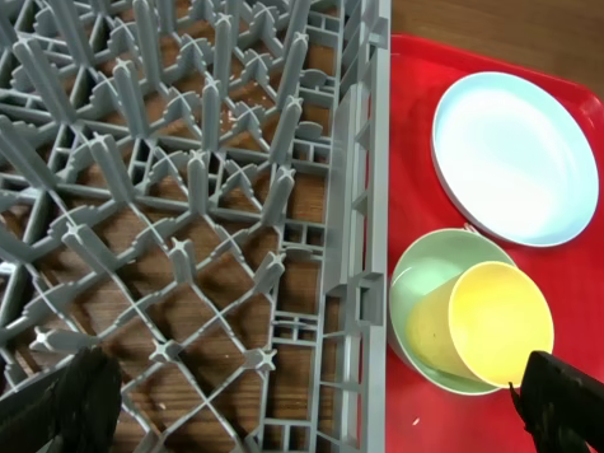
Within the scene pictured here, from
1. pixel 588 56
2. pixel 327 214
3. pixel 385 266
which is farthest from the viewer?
pixel 588 56

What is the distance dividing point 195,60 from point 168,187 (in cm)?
10.9

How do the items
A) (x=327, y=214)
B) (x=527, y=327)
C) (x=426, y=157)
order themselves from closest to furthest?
(x=527, y=327), (x=327, y=214), (x=426, y=157)

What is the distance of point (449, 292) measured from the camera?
0.827 feet

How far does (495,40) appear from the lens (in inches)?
18.15

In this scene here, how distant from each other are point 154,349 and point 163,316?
0.074 ft

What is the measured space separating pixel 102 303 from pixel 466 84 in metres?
0.373

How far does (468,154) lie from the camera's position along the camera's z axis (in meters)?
0.391

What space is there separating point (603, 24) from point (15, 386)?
721 millimetres

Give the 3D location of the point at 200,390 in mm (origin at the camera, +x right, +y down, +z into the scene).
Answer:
(-67, 108, 275)

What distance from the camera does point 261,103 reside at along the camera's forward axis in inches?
14.10

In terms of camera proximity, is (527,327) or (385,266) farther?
(527,327)

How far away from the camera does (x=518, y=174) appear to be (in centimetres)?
39.7

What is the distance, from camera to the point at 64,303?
27.1 cm

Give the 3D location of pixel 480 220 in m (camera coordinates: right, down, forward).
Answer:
(0.158, -0.005, 0.357)

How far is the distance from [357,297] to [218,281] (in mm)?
112

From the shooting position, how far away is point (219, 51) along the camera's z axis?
29.8cm

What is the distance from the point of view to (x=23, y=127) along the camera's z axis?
297 mm

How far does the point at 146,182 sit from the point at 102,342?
0.114 meters

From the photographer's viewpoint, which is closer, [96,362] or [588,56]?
[96,362]

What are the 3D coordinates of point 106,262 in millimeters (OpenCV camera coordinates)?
(-125, 23, 269)

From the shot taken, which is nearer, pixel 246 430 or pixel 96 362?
pixel 96 362

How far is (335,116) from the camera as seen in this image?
0.356 meters
